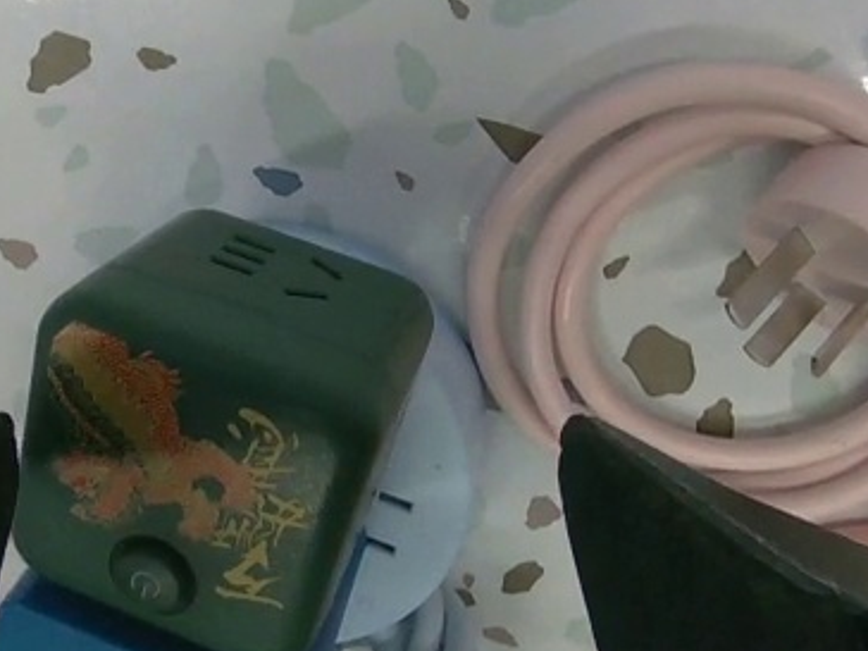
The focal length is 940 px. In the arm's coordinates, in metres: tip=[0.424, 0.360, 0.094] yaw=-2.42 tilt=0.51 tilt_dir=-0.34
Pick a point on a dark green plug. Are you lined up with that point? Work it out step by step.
Dark green plug: at (225, 373)
Going straight down, the gripper lands at: (286, 442)
Error right in the picture ≈ -0.007 m
Error up in the picture ≈ 0.015 m
Picture right, in the arm's axes = (cos(yaw), sin(yaw)) = (cos(-2.42), sin(-2.42)) = (-0.751, -0.661)
Picture up, in the arm's axes = (-sin(yaw), cos(yaw)) = (0.661, -0.751)
Move = error right × picture right + error up × picture up = -0.007 × (-0.751, -0.661) + 0.015 × (0.661, -0.751) = (0.015, -0.007) m
Goal = tip + move = (0.424, 0.360) + (0.015, -0.007) = (0.439, 0.353) m
Length of the move = √(0.015² + (-0.007)²) = 0.017 m
Lined up (within 0.02 m)? 0.017 < 0.02, so yes
